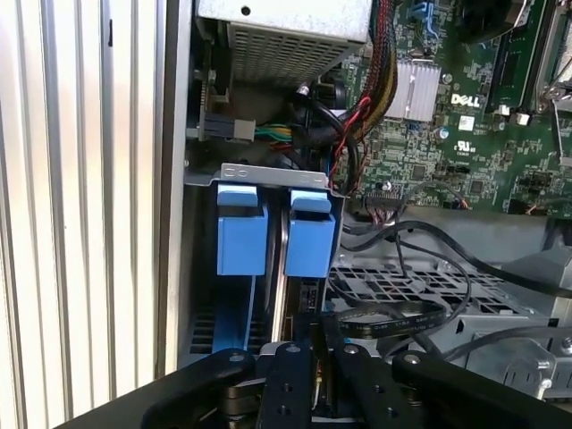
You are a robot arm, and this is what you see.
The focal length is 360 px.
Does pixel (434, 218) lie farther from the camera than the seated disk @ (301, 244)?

yes

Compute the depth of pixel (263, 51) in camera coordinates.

That's 15.9 centimeters.

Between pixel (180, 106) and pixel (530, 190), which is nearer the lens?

It looks like pixel (180, 106) is nearer.

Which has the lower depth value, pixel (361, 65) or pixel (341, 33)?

The nearer one is pixel (341, 33).

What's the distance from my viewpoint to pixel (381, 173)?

Close to 29.6 centimeters.

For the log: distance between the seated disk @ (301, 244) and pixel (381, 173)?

Roughly 16.6 centimeters in a straight line.

